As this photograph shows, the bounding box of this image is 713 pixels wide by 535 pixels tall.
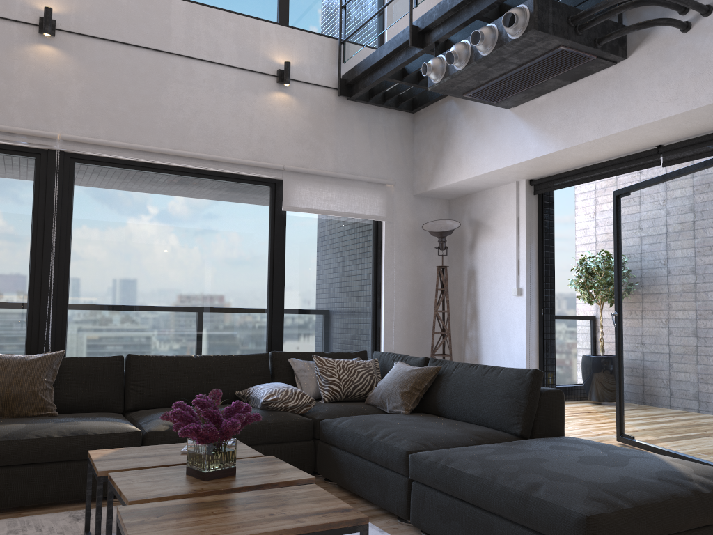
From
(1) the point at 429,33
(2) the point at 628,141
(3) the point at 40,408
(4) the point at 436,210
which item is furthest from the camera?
(4) the point at 436,210

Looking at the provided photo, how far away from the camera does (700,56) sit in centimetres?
319

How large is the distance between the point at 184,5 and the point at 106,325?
8.02 feet

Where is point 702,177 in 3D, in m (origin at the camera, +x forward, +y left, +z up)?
(4.19, -2.35, 0.68)

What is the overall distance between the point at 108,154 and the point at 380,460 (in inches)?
113

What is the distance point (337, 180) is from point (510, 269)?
1.60m

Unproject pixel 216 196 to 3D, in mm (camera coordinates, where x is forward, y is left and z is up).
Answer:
(4759, 1076, 618)

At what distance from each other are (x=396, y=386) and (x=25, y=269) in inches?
101

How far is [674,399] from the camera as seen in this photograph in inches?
173

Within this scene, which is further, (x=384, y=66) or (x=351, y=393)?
(x=384, y=66)

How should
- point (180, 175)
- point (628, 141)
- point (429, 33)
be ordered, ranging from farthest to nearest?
1. point (180, 175)
2. point (429, 33)
3. point (628, 141)

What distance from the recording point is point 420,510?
2.66 meters

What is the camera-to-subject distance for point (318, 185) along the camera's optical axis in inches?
200

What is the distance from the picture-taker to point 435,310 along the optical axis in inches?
208

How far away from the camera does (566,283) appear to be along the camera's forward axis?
137ft

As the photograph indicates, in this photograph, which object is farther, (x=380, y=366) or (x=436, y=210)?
(x=436, y=210)

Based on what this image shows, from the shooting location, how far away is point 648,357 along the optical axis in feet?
15.3

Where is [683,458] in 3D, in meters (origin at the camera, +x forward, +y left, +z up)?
(4.26, -2.26, -1.25)

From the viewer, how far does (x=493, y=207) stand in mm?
5163

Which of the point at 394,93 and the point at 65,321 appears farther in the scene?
the point at 394,93

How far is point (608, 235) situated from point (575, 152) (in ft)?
14.2

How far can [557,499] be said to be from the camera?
2041mm

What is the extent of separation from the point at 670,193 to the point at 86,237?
4.18 m
